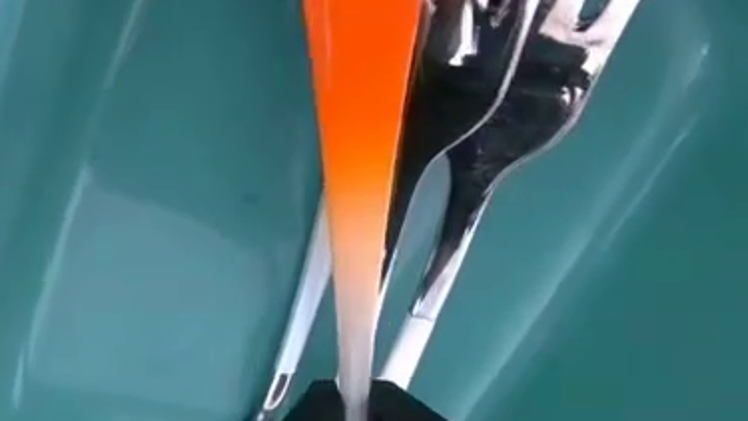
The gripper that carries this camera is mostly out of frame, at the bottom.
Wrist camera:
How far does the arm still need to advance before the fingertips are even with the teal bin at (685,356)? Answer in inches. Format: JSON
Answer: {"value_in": 0.9}
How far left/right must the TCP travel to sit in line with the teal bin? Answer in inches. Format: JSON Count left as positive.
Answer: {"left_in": -2.7}
